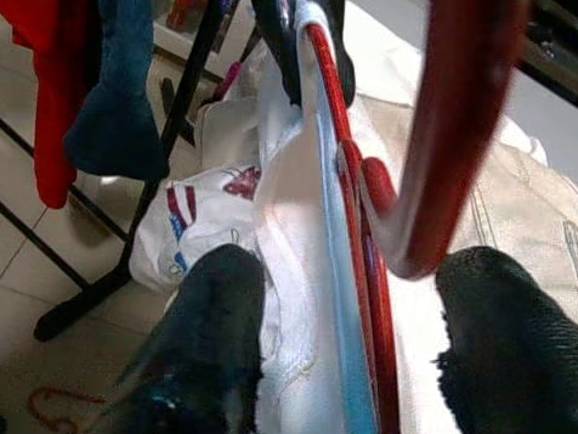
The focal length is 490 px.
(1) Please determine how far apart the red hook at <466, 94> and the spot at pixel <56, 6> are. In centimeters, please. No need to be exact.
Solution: around 63 centimeters
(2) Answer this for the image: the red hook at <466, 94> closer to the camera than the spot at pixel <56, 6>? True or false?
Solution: true
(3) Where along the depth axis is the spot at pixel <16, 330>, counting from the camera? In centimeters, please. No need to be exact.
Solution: around 91 centimeters
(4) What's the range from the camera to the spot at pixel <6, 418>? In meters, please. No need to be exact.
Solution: around 0.83 meters
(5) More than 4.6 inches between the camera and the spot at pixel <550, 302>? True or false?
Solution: false
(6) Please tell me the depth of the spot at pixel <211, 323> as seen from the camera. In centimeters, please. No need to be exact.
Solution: around 7 centimeters
